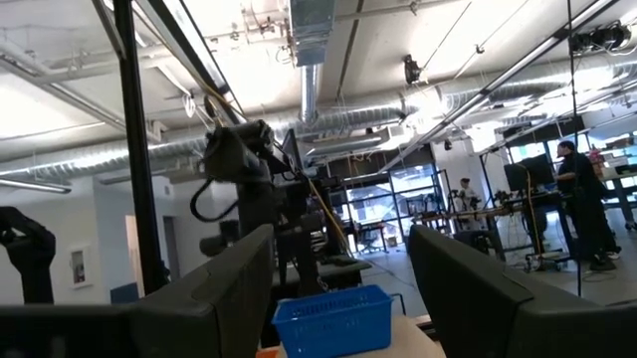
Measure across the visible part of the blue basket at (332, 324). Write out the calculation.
Real size ≈ 14.3 cm
Opposite edges: (279, 333), (390, 314)
Size in pixels = √((390 − 279)² + (333 − 314)²) = 113 px
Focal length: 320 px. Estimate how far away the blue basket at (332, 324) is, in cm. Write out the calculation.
Distance from the camera = focal length × real size ÷ size in pixels = 320 × 14.3 ÷ 113 = 40.5 cm
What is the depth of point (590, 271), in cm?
378.1
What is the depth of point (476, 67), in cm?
426.8
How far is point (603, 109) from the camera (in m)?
5.066
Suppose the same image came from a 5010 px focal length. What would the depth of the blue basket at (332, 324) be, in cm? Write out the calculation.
Distance from the camera = focal length × real size ÷ size in pixels = 5010 × 14.3 ÷ 113 = 634.0 cm
